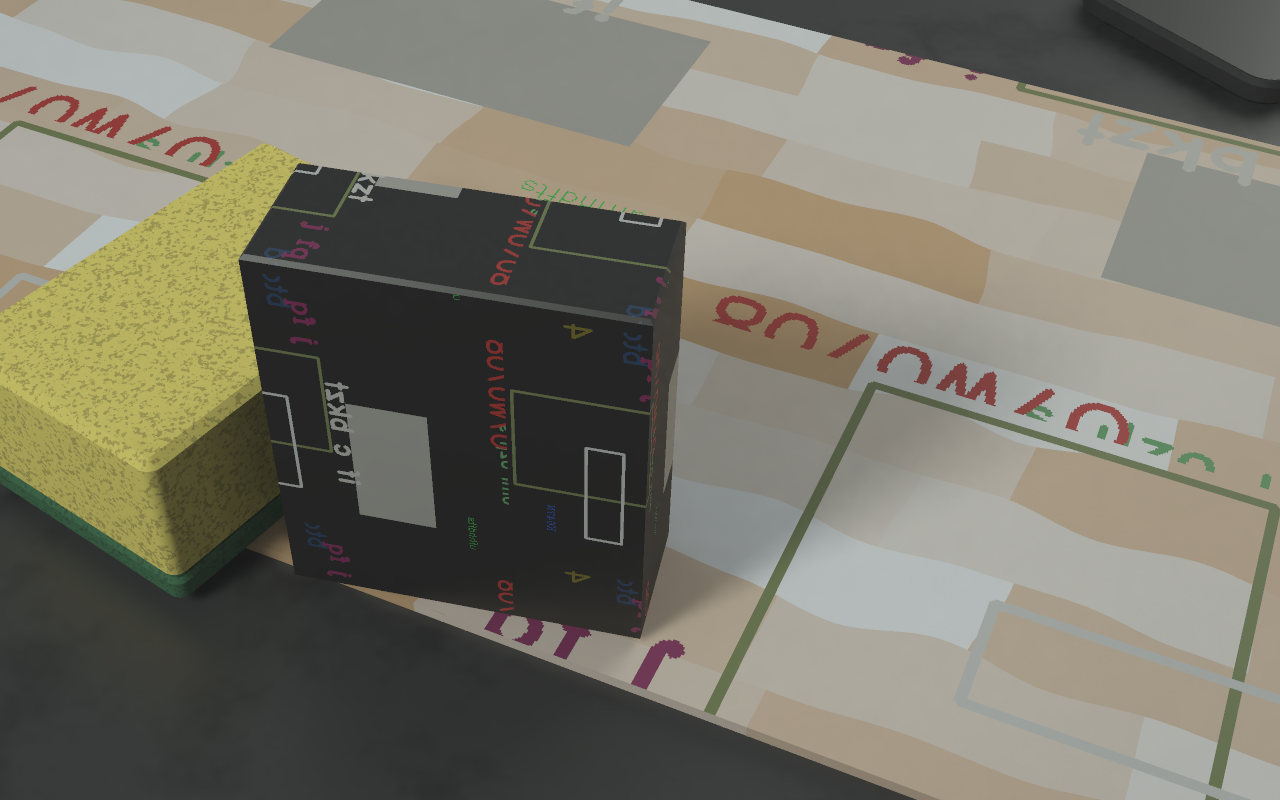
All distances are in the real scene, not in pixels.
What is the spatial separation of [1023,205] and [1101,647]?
5.87 inches

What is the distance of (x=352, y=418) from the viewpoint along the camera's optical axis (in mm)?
309

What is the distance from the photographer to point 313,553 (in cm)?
33.9

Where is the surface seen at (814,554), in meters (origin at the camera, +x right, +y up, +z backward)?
(0.037, -0.033, -0.354)

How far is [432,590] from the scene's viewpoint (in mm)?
339

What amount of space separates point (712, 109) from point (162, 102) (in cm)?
15.6

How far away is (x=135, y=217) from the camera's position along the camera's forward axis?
432mm

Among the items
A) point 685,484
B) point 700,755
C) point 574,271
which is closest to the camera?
point 574,271

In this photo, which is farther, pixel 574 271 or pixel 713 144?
pixel 713 144

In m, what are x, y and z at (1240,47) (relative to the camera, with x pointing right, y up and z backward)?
(0.180, 0.105, -0.497)

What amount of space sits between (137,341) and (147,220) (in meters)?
0.041

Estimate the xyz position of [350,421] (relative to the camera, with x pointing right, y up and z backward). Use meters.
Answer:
(-0.054, -0.004, -0.310)

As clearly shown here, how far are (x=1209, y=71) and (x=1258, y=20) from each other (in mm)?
30

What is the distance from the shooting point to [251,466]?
33.9 centimetres

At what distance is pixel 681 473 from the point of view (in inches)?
14.59

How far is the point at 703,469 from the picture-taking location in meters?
0.372

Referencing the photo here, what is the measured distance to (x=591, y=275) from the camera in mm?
286

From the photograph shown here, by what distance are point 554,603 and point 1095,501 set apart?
12.4 cm

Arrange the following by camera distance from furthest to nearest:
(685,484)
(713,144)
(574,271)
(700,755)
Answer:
(713,144) → (685,484) → (700,755) → (574,271)

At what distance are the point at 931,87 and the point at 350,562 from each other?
0.792 ft

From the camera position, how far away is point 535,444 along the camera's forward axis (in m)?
0.303
